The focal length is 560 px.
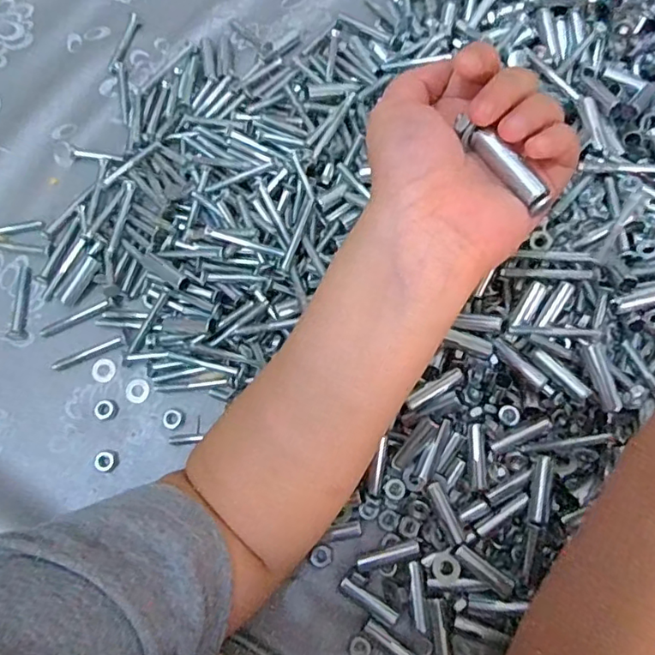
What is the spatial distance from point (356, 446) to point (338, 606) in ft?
0.481

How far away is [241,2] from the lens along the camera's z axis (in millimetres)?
477

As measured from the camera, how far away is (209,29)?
46.3cm

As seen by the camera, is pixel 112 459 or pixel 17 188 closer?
pixel 112 459

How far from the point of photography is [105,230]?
1.340ft

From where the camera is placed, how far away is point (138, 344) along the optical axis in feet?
1.274

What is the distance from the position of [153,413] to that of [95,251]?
126mm

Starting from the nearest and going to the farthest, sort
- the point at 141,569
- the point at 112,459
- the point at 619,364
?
1. the point at 141,569
2. the point at 619,364
3. the point at 112,459

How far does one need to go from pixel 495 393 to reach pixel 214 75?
1.052 feet

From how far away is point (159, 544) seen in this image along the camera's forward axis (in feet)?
0.823

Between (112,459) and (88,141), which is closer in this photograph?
(112,459)

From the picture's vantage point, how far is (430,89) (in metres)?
0.257

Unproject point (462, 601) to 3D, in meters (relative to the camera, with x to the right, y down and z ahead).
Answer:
(0.081, 0.164, 0.334)

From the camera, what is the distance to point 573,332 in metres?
0.329

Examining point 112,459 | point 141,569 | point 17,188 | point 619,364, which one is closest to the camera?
point 141,569

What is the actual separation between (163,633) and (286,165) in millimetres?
298

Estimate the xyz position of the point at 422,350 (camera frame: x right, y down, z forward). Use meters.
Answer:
(0.040, 0.010, 0.236)

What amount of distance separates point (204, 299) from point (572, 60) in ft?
1.031

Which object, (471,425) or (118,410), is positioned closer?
(471,425)

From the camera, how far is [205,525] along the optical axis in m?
0.267

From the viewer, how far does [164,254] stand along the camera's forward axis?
395 millimetres

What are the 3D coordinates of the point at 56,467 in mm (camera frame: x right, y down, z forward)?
(-179, 93, 370)

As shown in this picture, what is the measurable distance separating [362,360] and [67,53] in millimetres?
412
